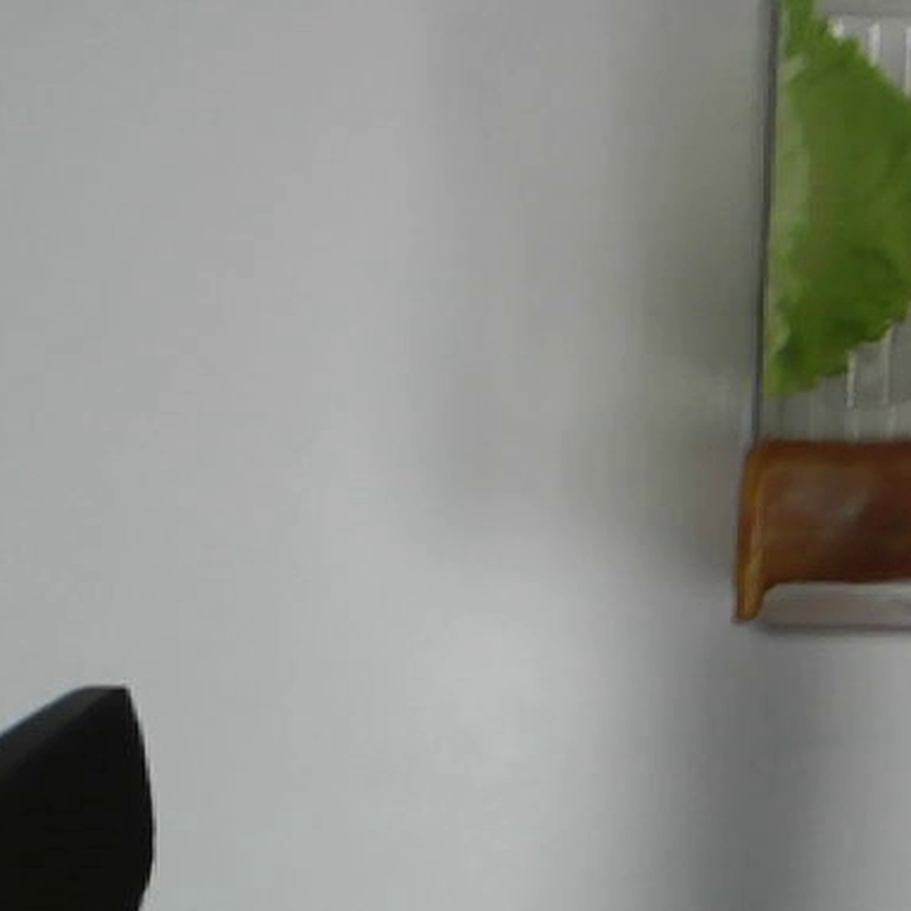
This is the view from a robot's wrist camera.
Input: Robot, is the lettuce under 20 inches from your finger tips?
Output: yep
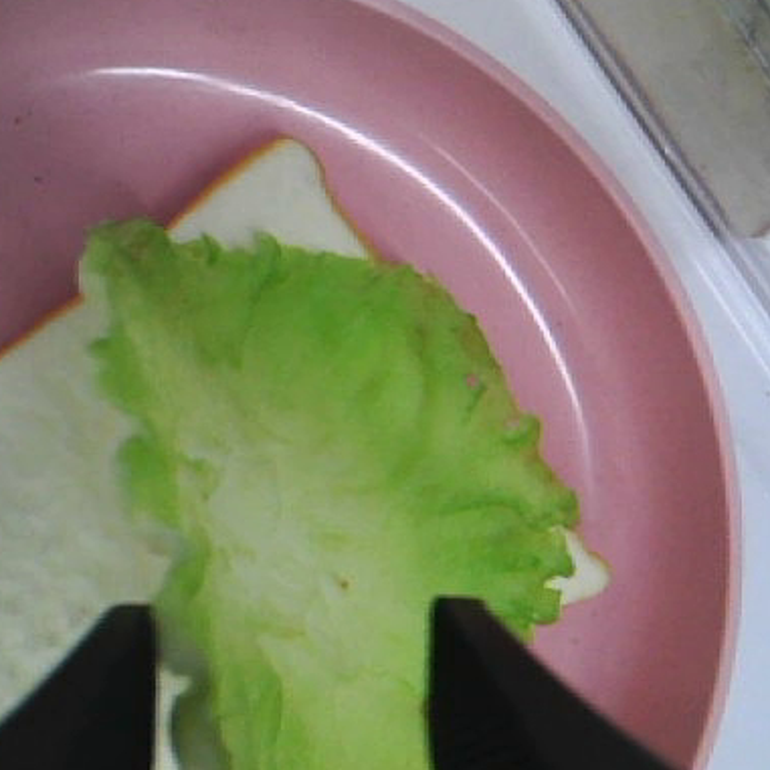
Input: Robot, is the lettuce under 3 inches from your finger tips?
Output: yep
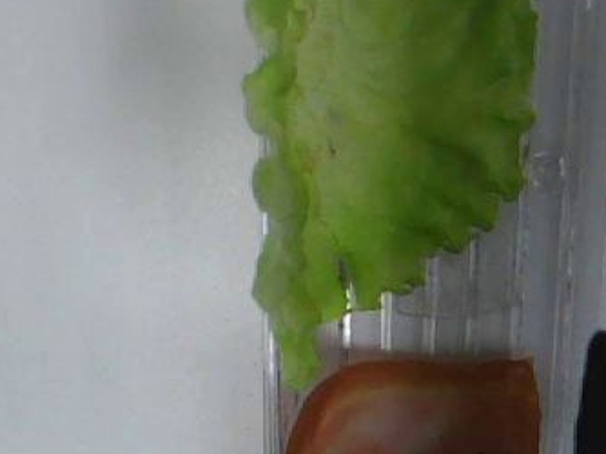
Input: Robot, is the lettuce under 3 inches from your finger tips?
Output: nope
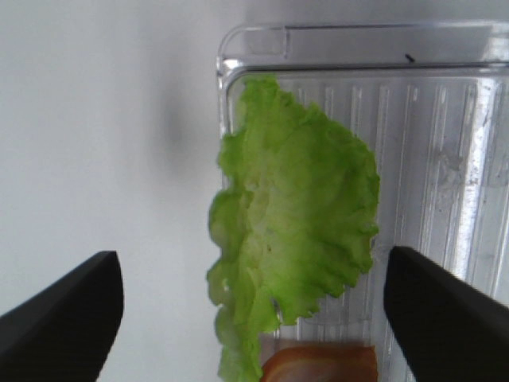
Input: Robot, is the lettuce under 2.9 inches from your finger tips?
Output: yep
